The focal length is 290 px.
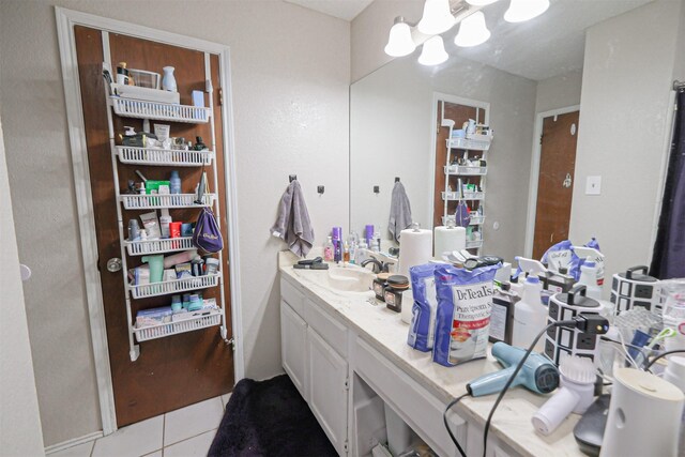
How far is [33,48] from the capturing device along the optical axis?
136cm

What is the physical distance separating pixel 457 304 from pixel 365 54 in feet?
6.11

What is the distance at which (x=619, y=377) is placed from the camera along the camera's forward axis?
534mm

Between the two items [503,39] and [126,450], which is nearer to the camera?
[503,39]

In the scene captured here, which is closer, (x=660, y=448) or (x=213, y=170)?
(x=660, y=448)

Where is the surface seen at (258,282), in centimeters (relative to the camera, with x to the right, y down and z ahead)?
(-58, 37, 202)

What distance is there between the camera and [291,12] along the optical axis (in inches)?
75.8

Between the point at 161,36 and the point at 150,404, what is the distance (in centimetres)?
212

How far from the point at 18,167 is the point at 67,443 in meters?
1.47

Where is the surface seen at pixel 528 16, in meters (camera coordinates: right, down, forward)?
(0.74, -0.84, 1.16)

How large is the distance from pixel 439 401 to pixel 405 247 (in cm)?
72

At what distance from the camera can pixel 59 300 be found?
1.52m

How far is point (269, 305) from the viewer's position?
2076 mm

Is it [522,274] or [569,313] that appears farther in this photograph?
[522,274]

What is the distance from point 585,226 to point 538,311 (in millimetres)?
379

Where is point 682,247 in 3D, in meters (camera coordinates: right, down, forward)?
(0.97, 0.06, 0.83)

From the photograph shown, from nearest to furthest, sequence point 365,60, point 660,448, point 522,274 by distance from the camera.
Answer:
point 660,448
point 522,274
point 365,60

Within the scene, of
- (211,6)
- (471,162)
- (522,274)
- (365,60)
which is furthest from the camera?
(365,60)

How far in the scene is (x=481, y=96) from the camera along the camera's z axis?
1355 mm

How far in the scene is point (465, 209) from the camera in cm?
145

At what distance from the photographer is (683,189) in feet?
2.67

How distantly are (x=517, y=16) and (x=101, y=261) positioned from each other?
2.30 m

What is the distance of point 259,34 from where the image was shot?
6.08ft
